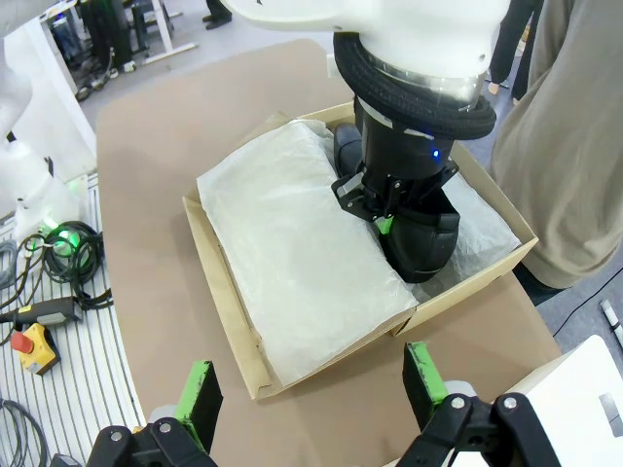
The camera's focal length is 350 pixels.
Query: Is it more than 400 cm from the camera to point (61, 24)?
Result: no
Query: Seen from the camera, which is farther off, point (397, 131) or point (150, 54)?
Result: Point (150, 54) is deeper.
Query: What distance is point (490, 89) from the camera at?
Result: 172.9 cm.
Query: Could you estimate how far point (178, 359) is from the camera?
Result: Close to 46.5 cm.
Query: Determine whether point (95, 374) is positioned at a distance of less than 20 cm from the camera.
Result: no
Query: Less than 35 cm from the camera: is that where point (432, 158) is?
Result: yes
